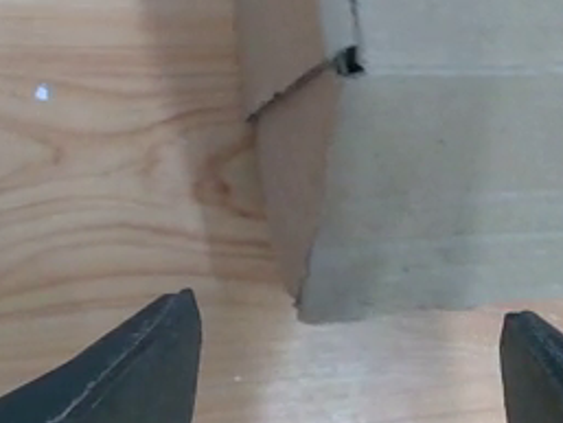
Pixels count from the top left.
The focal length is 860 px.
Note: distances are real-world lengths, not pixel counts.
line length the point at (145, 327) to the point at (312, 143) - 0.050 m.
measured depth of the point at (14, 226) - 0.190 m.
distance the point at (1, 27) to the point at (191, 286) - 0.071 m.
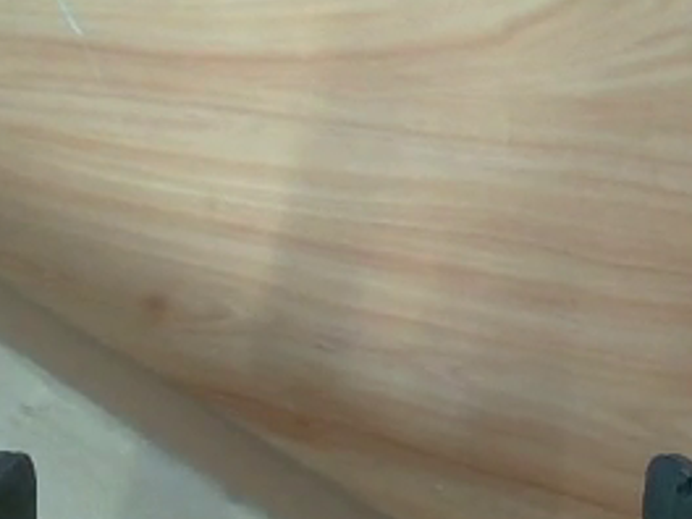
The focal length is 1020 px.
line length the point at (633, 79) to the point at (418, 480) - 0.102 m.
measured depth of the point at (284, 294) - 0.255 m.
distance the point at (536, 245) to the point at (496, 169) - 0.021 m.
